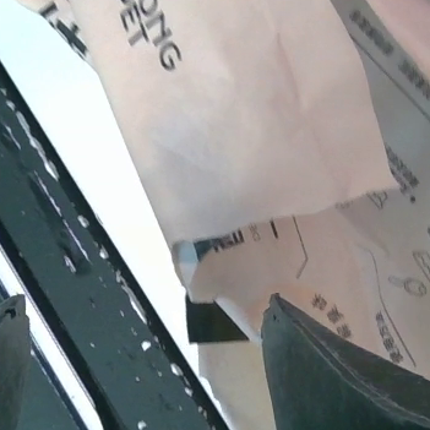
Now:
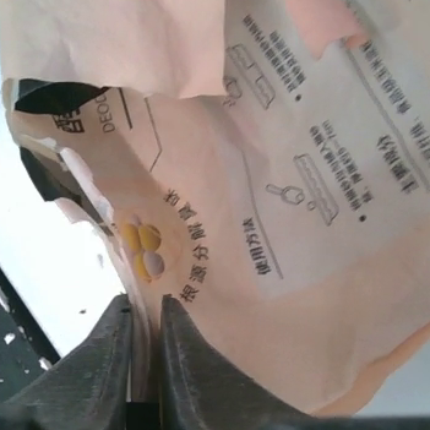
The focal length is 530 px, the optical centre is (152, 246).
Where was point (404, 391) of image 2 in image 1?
out of view
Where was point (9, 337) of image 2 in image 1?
[145, 344]
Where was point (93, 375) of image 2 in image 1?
on the gripper
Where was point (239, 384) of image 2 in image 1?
on the gripper
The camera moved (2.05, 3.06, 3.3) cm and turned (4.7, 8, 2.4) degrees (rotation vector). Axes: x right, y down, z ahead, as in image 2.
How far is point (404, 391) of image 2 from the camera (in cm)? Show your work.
In image 1: out of view, so can't triangulate
Depth ≈ 16.8 cm
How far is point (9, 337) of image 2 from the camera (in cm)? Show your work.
In image 1: (145, 344)
Lens distortion: small
Without the rotation = (145, 344) rotated by (-4.7, -8, -2.4) degrees = (75, 393)
Parallax in x = 75 - 9 = 66 px
Pixels from centre = 75 - 152 = -77 px
Depth = (focal length × move right - pixels from centre × move ahead) / parallax = (530 × 2.05 - (-77) × 3.3) / 66 = (1086.5 - (-254.1)) / 66 = 1340.6 / 66 = 20.3 cm
